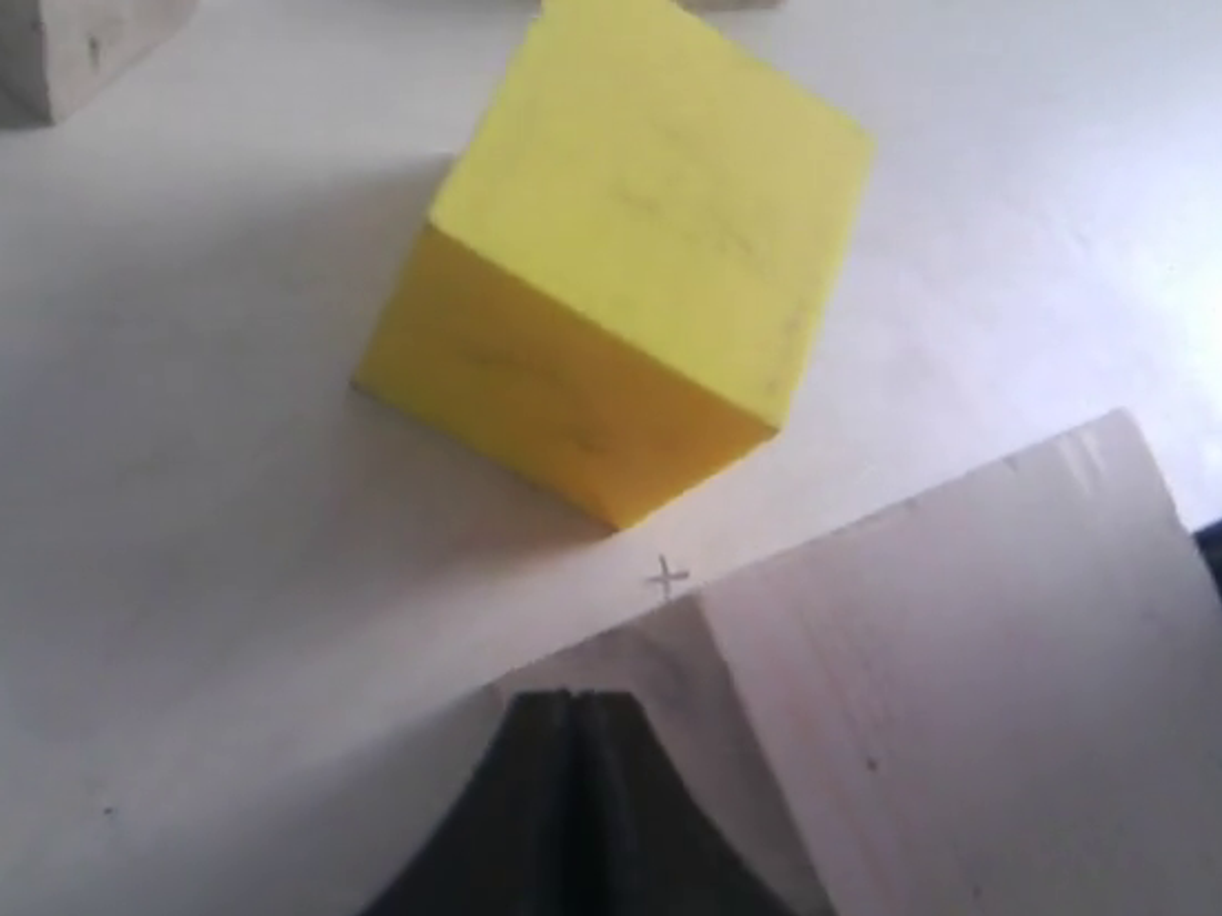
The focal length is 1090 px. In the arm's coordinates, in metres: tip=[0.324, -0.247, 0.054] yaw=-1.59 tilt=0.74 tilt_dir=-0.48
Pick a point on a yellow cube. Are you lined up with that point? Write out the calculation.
Yellow cube: at (604, 311)
Where the gripper would land if it went straight down: (420, 786)
Error right in the image ≈ 0.007 m
Error up in the image ≈ 0.062 m
Image right, in the arm's axes = (cos(yaw), sin(yaw)) = (cos(-1.59), sin(-1.59)) = (-0.019, -1.000)
Image up, in the arm's axes = (-sin(yaw), cos(yaw)) = (1.000, -0.019)
Move = error right × image right + error up × image up = 0.007 × (-0.019, -1.000) + 0.062 × (1.000, -0.019) = (0.062, -0.008) m
Goal = tip + move = (0.324, -0.247) + (0.062, -0.008) = (0.386, -0.255) m
Length of the move = √(0.062² + (-0.008)²) = 0.063 m
Lined up (within 0.02 m)? 0.063 ≥ 0.02, so no
